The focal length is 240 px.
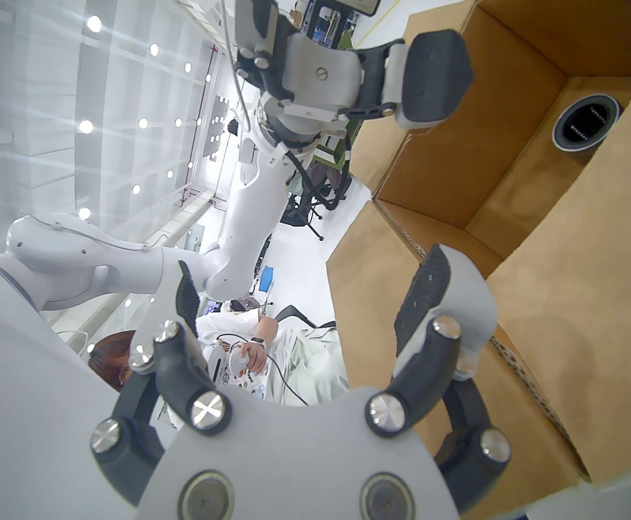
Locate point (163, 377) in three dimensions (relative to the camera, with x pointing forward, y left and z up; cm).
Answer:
(6.7, 3.9, -3.6)

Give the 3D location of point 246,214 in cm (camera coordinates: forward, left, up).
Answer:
(33.3, 7.9, 5.2)

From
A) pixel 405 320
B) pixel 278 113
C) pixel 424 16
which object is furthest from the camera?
pixel 424 16

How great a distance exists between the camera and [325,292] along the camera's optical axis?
238.1 cm

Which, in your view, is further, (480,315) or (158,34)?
(158,34)

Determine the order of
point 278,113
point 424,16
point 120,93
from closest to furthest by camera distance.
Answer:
point 278,113 → point 424,16 → point 120,93

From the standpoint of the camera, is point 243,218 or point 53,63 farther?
point 53,63

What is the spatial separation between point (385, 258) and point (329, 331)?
748 mm

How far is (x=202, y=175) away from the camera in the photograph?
20.724 ft

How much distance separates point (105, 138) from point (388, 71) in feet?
19.021

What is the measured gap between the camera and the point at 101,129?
13.323 ft

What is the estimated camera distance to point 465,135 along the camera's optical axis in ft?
0.853

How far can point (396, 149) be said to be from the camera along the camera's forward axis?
279 mm

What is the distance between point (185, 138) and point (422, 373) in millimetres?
6978

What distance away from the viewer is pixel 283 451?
0.053 m

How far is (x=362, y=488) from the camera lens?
47 mm

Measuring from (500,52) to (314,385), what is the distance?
738 millimetres

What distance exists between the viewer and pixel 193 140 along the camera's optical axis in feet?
19.661

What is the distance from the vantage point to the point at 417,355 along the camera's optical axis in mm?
69

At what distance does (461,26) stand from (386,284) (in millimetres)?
269

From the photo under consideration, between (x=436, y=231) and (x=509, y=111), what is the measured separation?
0.161 metres

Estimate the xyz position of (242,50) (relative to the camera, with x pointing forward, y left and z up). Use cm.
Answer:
(13.0, 3.4, 11.6)

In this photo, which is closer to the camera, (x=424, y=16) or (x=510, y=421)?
(x=510, y=421)
